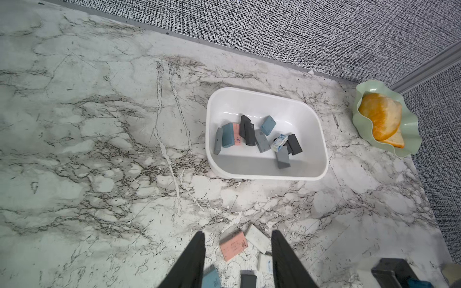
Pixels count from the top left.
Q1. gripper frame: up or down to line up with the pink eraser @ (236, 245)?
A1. You'd move down.

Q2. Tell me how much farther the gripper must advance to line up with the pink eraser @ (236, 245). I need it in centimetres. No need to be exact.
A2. Something like 11 cm.

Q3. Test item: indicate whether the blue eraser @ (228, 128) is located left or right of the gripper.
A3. Left, no doubt.

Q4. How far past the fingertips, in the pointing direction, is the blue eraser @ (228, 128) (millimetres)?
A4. Something like 238 mm.

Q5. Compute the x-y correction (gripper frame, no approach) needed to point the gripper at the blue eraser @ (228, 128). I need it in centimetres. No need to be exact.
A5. Move the gripper 1 cm left and 3 cm down.

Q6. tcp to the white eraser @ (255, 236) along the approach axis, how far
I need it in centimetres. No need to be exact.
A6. It's 12 cm.

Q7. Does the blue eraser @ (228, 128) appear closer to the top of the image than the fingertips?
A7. Yes.

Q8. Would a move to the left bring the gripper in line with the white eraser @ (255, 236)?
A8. no

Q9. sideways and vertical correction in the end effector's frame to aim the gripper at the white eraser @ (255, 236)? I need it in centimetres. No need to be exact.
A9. Shift 3 cm right and 17 cm down.

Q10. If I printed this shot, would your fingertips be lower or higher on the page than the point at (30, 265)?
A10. In the shot, the fingertips appear higher than the point at (30, 265).

